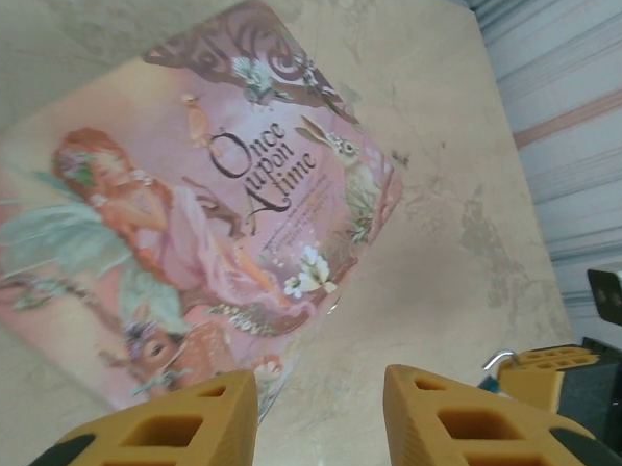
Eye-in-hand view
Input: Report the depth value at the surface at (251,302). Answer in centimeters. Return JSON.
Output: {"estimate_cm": 22.2}
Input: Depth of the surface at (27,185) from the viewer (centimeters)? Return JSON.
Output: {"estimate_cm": 17.0}
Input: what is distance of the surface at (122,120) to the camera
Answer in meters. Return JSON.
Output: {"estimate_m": 0.201}
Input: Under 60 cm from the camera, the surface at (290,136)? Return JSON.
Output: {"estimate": true}
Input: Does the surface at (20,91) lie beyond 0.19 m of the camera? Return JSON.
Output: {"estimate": true}
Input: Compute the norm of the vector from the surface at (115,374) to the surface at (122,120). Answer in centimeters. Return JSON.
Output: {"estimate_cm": 12.1}
